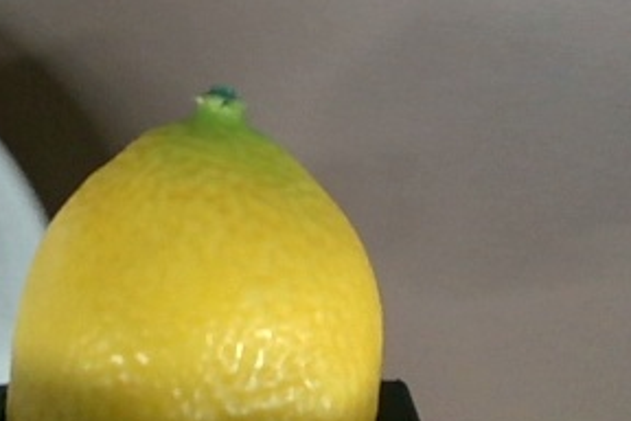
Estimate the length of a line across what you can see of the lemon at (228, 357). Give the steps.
Physical size ≈ 5.9 cm
Endpoints: (14, 357), (380, 357)
Size in pixels = 380 - 14 = 366 px
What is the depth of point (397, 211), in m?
0.252
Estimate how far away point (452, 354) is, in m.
0.269
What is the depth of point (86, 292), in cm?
12.9
